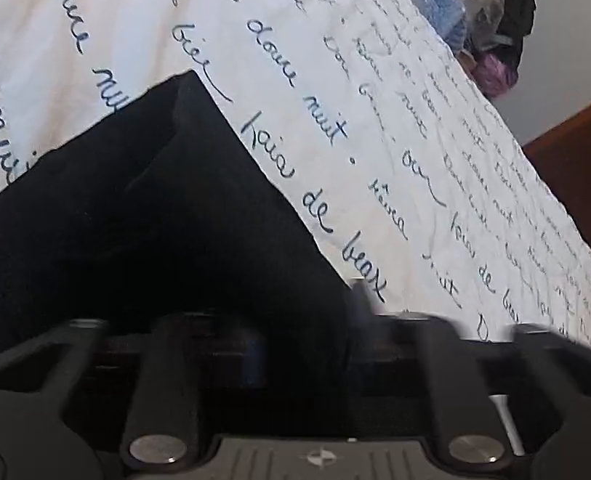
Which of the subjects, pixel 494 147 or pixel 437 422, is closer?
pixel 437 422

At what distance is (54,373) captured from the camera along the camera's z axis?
0.08 metres

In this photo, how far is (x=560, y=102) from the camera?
2.22 metres

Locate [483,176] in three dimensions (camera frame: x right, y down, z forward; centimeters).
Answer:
(18.6, -6.0, 51.2)

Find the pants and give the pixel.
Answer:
(123, 229)

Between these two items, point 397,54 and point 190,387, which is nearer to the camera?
point 190,387

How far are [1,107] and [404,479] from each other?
0.559 ft

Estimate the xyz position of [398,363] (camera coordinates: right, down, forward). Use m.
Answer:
(0.018, 0.023, 0.096)

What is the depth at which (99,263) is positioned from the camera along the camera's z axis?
0.15 m

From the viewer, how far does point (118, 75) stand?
0.21 m

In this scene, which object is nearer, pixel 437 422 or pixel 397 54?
pixel 437 422

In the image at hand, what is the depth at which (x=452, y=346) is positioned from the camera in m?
0.09

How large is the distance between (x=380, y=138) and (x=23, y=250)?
27.3 centimetres

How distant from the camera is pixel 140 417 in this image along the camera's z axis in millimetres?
71

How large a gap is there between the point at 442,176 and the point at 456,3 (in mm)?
620

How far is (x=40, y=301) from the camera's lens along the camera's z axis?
14.1 cm

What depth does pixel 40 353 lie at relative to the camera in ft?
0.28

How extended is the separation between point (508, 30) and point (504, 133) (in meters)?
1.53
